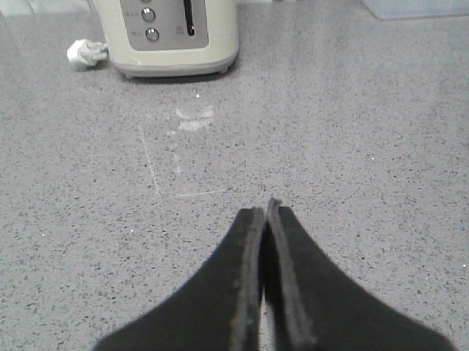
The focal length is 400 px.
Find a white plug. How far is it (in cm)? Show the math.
Position in the image: (85, 53)
Opposite edges: (85, 38), (89, 66)
Span in the image = √((89 - 85)² + (66 - 38)²) = 28 px
True span ≈ 3.3 cm
Depth = focal length · true span / span in the image = 400 · 3.3 / 28 = 47.1 cm
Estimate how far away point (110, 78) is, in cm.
48.4
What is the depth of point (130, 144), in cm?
38.6
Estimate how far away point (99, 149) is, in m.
0.381
